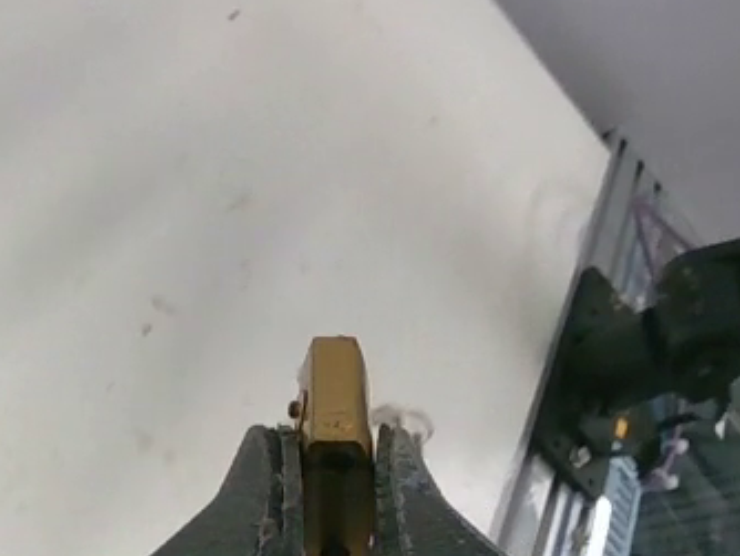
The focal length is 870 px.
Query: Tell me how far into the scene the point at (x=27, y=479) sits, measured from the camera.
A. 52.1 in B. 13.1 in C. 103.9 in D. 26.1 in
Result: B.
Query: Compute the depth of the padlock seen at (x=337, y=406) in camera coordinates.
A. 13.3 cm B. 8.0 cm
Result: A.
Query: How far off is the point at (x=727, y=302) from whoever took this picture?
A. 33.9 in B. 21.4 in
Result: B.
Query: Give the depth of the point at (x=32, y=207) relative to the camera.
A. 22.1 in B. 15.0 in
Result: B.
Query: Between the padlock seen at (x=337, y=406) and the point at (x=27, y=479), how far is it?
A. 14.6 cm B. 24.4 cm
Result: B.
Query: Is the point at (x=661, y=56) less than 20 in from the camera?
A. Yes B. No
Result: B.
